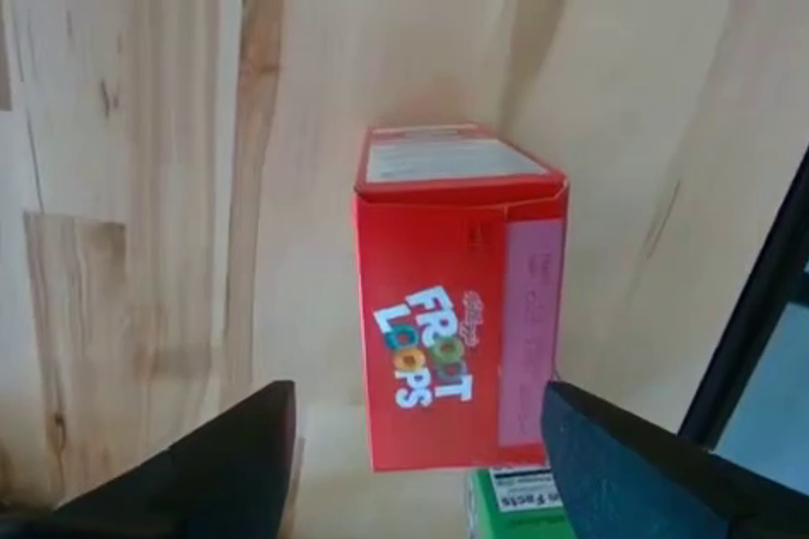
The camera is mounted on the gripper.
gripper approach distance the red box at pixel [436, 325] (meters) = 0.015
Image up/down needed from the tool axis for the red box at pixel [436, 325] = up
